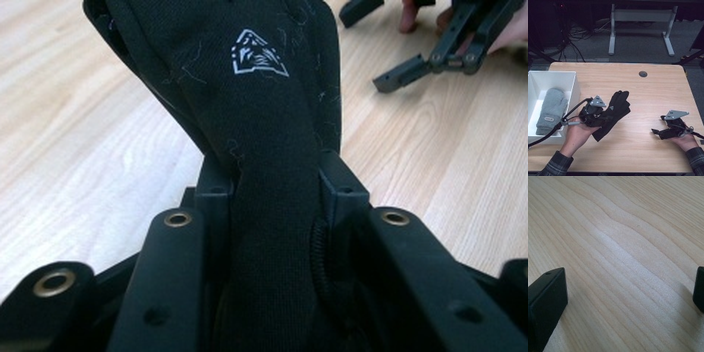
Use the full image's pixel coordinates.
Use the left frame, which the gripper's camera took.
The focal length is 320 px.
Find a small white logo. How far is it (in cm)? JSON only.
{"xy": [259, 56], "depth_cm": 9.2}
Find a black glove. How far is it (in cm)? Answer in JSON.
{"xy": [266, 147], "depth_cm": 8.6}
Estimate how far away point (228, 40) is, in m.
0.093
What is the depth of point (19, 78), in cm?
25.4
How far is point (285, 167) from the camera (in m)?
0.086
